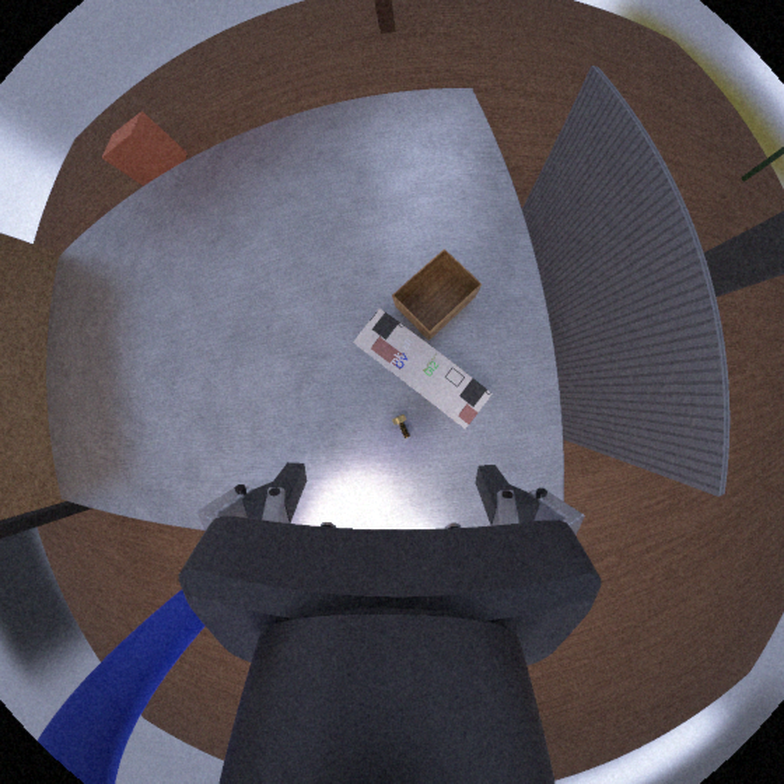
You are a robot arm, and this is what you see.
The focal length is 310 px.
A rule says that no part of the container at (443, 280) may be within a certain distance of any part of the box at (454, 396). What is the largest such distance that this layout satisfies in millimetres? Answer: 7 mm
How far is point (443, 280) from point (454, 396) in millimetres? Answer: 173 mm
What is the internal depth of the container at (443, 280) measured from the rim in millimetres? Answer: 57 mm
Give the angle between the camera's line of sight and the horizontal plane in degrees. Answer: 84°
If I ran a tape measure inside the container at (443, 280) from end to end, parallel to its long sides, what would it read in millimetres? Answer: 92 mm
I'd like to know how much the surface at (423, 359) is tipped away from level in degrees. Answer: 0°
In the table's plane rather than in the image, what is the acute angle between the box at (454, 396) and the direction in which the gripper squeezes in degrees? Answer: 37°
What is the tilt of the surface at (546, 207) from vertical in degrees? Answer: 0°
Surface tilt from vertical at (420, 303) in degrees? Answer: 90°
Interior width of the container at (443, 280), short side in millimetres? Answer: 66 mm
